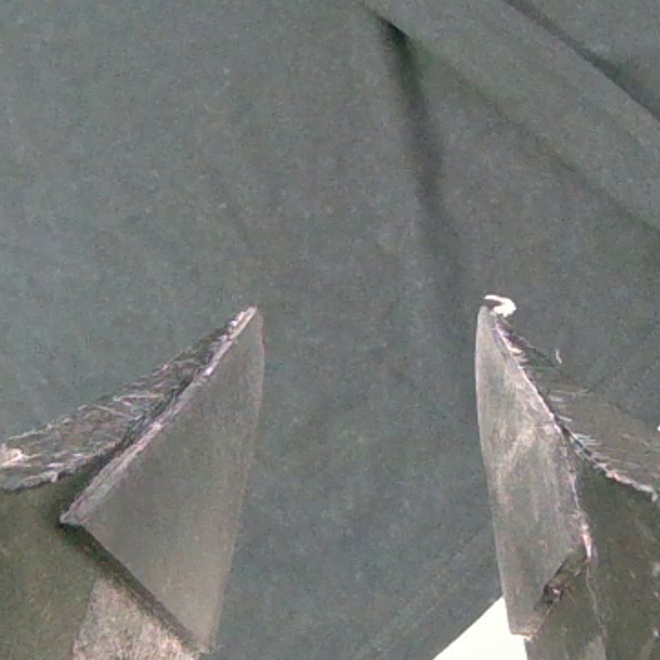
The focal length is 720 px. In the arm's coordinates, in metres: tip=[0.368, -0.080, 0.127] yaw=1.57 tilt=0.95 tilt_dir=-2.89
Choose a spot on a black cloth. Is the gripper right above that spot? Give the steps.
Black cloth: pixel (148, 70)
Where the gripper would land: (487, 300)
Offset right in the image: about -0.147 m
Offset up in the image: about 0.097 m
Image right, in the arm's axes = (cos(yaw), sin(yaw)) = (cos(1.57), sin(1.57)) = (0.001, 1.000)
Image up, in the arm's axes = (-sin(yaw), cos(yaw)) = (-1.000, 0.001)
Move = offset right * image right + offset up * image up = -0.147 * (0.001, 1.000) + 0.097 * (-1.000, 0.001) = (-0.097, -0.147) m
Target = tip + move = (0.368, -0.080) + (-0.097, -0.147) = (0.271, -0.227) m
Distance to move = sqrt((-0.097)^2 + (-0.147)^2) = 0.176 m
Lined up (within 0.02 m)? 0.176 >= 0.02, so no
